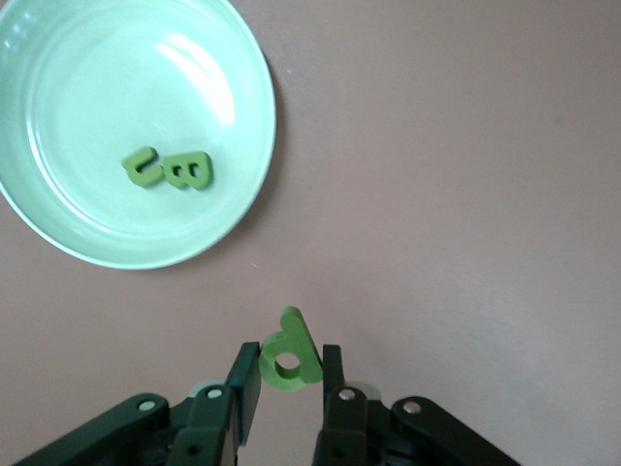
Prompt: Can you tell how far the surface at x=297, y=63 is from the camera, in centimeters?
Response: roughly 25.7 centimeters

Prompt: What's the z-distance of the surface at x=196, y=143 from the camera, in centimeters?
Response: roughly 26.5 centimeters

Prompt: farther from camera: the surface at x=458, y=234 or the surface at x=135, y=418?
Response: the surface at x=458, y=234

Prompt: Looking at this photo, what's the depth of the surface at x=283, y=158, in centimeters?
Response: roughly 26.6 centimeters

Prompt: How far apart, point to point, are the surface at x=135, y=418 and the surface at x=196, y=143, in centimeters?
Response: roughly 20.3 centimeters

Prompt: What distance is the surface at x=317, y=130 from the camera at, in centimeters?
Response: roughly 26.3 centimeters

